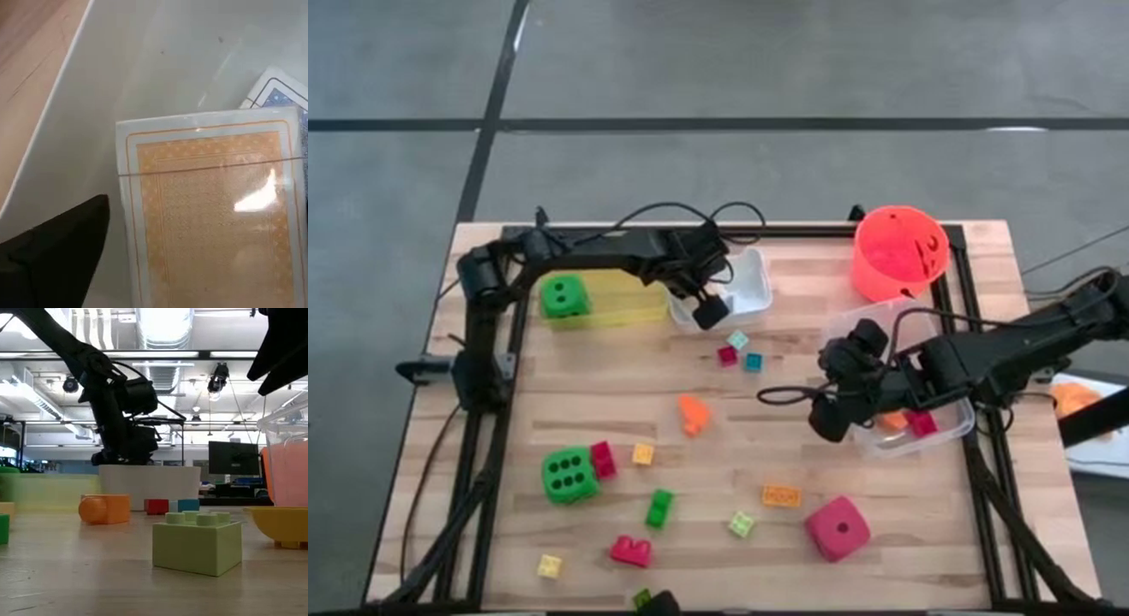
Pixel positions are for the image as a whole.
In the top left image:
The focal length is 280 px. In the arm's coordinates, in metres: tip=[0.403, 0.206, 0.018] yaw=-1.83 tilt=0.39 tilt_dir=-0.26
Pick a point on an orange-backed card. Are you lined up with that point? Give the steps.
Orange-backed card: at (212, 213)
Where the gripper would land: (205, 204)
Error right in the image: about 0.001 m
Error up in the image: about -0.001 m
Image right, in the arm's axes = (cos(yaw), sin(yaw)) = (cos(-1.83), sin(-1.83)) = (-0.256, -0.967)
Image up, in the arm's axes = (-sin(yaw), cos(yaw)) = (0.967, -0.256)
Move = error right * image right + error up * image up = 0.001 * (-0.256, -0.967) + (-0.001) * (0.967, -0.256) = (-0.001, -0.001) m
New position = tip + move = (0.403, 0.206) + (-0.001, -0.001) = (0.402, 0.205) m
Distance to move = sqrt((-0.001)^2 + (-0.001)^2) = 0.001 m
Lined up (within 0.02 m)? 0.001 < 0.02, so yes
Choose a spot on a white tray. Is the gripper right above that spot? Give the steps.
White tray: at (100, 111)
Where the gripper would land: (205, 204)
Error right in the image: about -0.048 m
Error up in the image: about 0.041 m
Image right, in the arm's axes = (cos(yaw), sin(yaw)) = (cos(-1.83), sin(-1.83)) = (-0.256, -0.967)
Image up, in the arm's axes = (-sin(yaw), cos(yaw)) = (0.967, -0.256)
Move = error right * image right + error up * image up = -0.048 * (-0.256, -0.967) + 0.041 * (0.967, -0.256) = (0.052, 0.036) m
New position = tip + move = (0.403, 0.206) + (0.052, 0.036) = (0.455, 0.242) m
Distance to move = sqrt(0.052^2 + 0.036^2) = 0.063 m
Lined up (within 0.02 m)? 0.063 >= 0.02, so no
